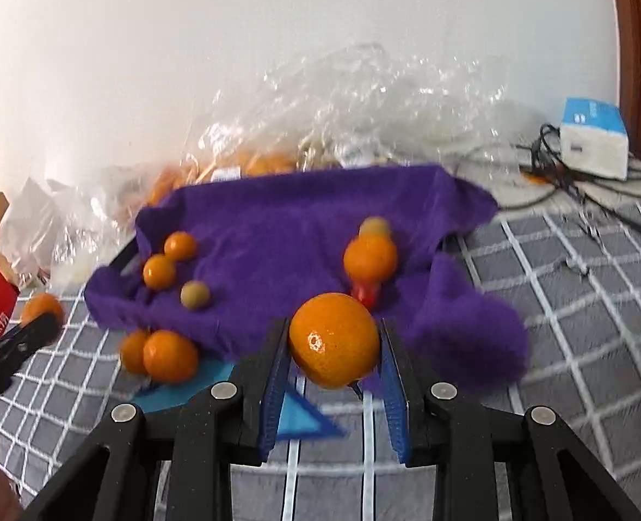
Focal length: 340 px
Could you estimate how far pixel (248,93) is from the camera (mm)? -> 405 mm
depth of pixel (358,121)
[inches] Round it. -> 15 in
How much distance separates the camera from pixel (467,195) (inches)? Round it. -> 11 in
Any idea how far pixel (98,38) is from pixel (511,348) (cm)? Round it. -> 69 cm
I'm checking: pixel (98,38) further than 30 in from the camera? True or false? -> false
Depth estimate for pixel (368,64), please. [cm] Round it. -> 38 cm
